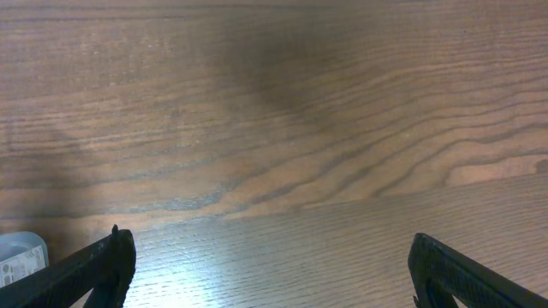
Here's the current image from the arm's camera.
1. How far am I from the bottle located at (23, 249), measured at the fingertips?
The bottle located at (23, 249) is 24.7 centimetres away.
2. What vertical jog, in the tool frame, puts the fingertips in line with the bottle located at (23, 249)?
It's 9.5 centimetres down in the gripper's frame.
